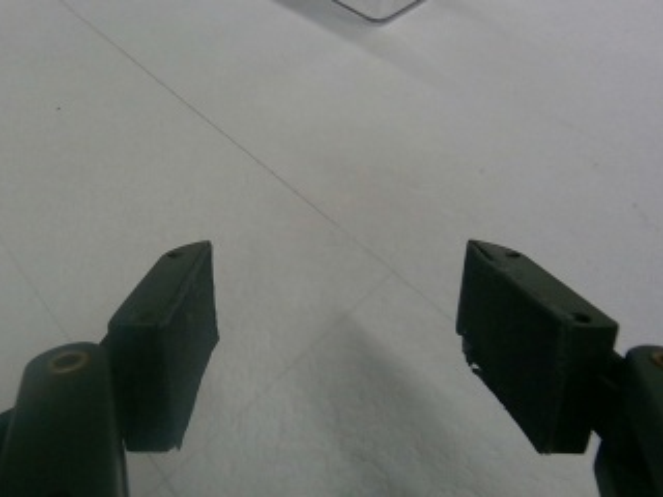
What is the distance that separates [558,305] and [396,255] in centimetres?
8.6

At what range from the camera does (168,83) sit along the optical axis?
20.4 cm

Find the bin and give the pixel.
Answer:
(378,7)

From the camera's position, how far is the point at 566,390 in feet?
0.240

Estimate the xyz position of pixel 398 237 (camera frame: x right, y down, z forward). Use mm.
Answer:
(24, -4, 164)

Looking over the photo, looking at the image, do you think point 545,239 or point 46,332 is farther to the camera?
point 545,239

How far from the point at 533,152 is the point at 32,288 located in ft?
0.645

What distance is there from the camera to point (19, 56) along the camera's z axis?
0.691 ft

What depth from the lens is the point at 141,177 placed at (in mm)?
173

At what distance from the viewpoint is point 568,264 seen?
16.2cm

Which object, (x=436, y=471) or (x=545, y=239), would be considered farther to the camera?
(x=545, y=239)

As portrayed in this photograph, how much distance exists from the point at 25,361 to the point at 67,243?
44 millimetres

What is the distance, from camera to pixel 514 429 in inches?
5.13

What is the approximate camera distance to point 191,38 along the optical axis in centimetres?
22.3

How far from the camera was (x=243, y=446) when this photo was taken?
12.3cm

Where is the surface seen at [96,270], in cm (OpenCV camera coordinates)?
(-8.1, 0.8, 15.0)

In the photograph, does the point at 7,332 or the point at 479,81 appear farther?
the point at 479,81

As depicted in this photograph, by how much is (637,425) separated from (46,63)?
0.258m
